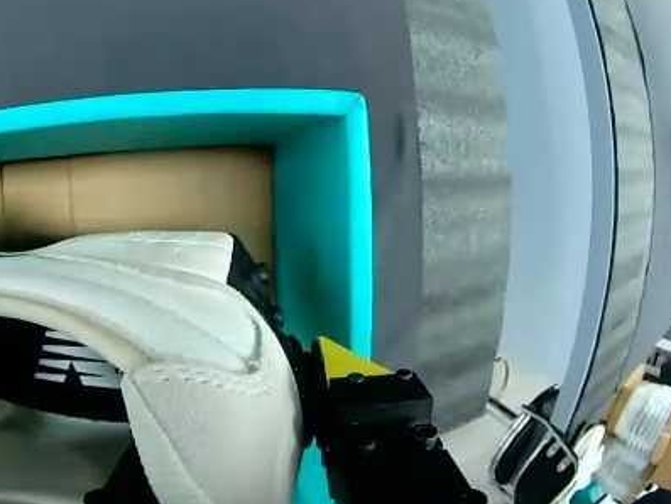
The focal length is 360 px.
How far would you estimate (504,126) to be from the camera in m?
0.328

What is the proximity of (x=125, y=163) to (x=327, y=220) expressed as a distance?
152 mm

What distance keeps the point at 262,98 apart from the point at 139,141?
0.096 metres

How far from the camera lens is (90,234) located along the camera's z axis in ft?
0.669

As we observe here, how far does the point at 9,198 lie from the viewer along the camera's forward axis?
17.5cm

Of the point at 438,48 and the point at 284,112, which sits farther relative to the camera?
the point at 438,48

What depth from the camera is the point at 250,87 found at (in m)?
0.230

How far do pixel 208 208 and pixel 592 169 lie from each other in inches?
23.25

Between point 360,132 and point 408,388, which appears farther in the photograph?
point 360,132

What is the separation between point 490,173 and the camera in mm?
329

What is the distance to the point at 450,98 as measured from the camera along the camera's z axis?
11.62 inches

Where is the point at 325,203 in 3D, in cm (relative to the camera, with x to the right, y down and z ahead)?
(-0.4, -2.1, 15.3)

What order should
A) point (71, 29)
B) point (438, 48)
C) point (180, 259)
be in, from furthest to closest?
point (438, 48) → point (71, 29) → point (180, 259)

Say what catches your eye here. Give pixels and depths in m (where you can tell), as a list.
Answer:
- open teal shoebox (333, 210): 0.143 m
- white sneaker (88, 349)

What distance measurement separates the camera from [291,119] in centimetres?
12.5

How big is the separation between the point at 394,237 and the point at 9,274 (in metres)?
0.267

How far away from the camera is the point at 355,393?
88 mm

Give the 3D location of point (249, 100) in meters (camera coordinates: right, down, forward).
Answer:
(-0.027, -0.048, 0.105)
